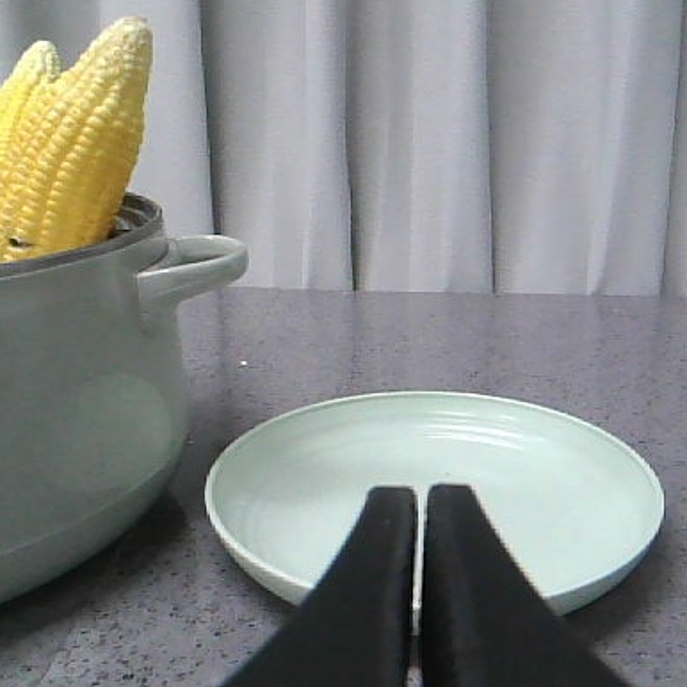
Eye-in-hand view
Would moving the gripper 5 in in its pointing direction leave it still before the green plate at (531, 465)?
Yes.
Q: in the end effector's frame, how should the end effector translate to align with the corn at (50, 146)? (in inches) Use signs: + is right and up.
[-5.2, +0.7]
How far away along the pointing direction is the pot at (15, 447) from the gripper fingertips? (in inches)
6.5
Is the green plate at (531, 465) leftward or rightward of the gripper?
right
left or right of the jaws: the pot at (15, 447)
left
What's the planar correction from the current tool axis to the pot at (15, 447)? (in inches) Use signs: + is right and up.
[-5.3, -2.9]
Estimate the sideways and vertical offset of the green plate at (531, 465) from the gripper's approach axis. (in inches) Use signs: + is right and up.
[+2.2, -5.8]
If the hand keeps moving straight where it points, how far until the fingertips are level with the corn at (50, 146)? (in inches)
8.7
